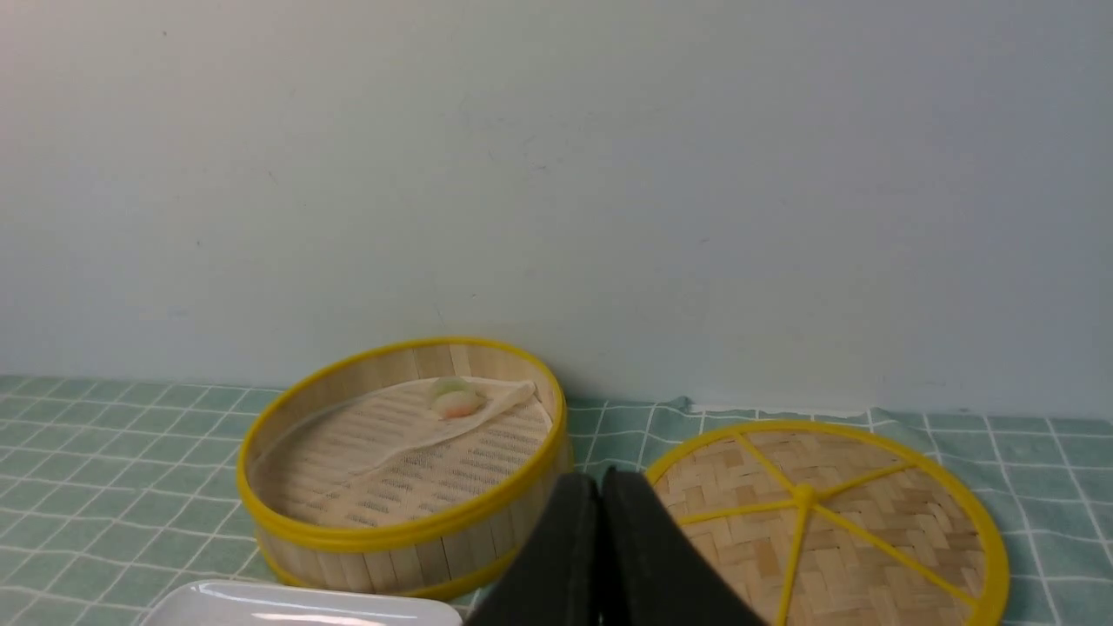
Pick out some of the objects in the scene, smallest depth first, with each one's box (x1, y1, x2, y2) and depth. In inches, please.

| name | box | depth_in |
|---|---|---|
| bamboo steamer lid | [648, 422, 1009, 626] | 21.1 |
| bamboo steamer basket | [237, 337, 572, 600] | 21.5 |

